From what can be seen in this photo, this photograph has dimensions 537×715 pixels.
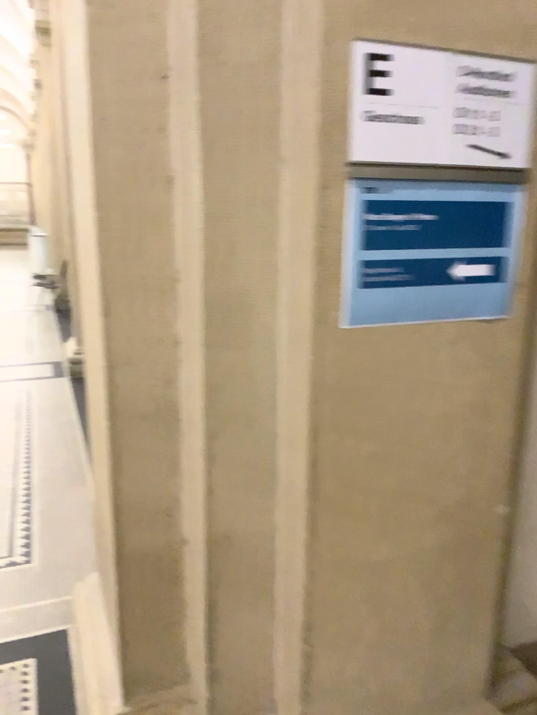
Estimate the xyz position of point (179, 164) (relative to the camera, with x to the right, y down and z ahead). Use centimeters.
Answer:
(-19, -41, 127)

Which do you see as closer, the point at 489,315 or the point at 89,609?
the point at 489,315

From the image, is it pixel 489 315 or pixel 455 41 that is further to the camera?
pixel 489 315

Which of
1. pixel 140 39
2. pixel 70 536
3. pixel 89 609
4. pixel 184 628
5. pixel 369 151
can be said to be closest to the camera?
pixel 369 151

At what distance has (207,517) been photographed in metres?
1.37

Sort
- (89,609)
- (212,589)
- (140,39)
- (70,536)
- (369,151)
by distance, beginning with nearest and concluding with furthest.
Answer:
(369,151), (140,39), (212,589), (89,609), (70,536)

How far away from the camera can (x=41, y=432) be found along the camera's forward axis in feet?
13.3

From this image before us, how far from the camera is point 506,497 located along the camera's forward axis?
5.47 ft

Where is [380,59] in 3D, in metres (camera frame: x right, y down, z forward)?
(0.20, -0.54, 1.09)

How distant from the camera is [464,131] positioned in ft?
3.87

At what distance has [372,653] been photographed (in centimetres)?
140

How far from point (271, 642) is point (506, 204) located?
1163 millimetres

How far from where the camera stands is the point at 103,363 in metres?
1.40

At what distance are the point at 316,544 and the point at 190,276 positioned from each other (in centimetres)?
64

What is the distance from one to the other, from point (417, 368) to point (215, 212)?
0.53 meters

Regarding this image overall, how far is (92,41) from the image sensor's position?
1222 mm

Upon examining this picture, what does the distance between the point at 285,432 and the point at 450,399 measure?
0.37 m

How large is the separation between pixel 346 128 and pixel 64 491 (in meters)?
2.80

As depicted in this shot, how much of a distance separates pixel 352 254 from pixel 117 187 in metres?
0.54

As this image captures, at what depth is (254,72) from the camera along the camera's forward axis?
1167mm

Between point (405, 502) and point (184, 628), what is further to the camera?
point (184, 628)

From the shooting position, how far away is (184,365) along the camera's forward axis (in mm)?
1405

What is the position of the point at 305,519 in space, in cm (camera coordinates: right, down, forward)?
(7, 35, 127)
